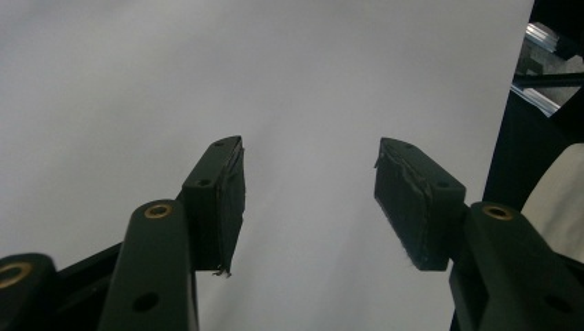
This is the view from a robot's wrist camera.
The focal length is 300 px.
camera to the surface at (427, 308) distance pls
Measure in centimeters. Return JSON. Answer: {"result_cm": 17.4}
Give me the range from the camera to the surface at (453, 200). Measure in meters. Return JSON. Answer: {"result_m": 0.075}
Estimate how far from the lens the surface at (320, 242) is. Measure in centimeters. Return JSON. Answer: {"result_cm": 17.2}
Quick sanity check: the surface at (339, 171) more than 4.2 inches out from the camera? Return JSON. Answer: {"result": true}
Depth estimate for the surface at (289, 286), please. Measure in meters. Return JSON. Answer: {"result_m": 0.160}
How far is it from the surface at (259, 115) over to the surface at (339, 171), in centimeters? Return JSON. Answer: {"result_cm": 6.2}
